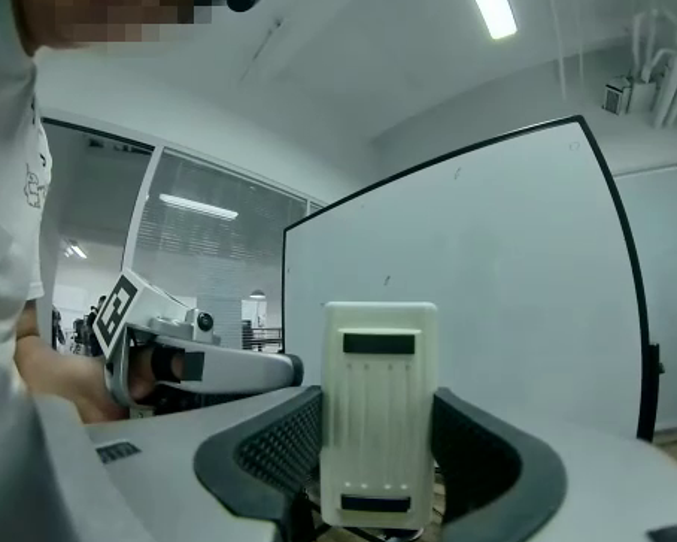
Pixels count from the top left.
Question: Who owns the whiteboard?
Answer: The photo doesn't show who owns it.

Question: How far are the spot at pixel (588, 265) and the eraser near (378, 409) from each other? Give it in cm.
Answer: 54.6 centimeters.

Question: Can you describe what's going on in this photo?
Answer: A gripper with dark jaws is holding up a pale rectangular object with two black strips on it, in front of a large whiteboard. On the left, a person in a white shirt has a hand on another grey device with a small camera and a black-and-white marker pattern. Behind them are glass panels and a room with lights on.

Question: Which is nearer to us in this shot, the whiteboard near (501, 288) or the eraser near (378, 409)?
Answer: The eraser.

Question: Going by depth from the camera, is the spot at pixel (588, 265) the nearer one relative to the spot at pixel (380, 208)? Write 1 for yes and 0 for no.
Answer: 1

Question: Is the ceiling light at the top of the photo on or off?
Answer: It's on.

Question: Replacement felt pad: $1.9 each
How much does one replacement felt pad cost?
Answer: $1.9

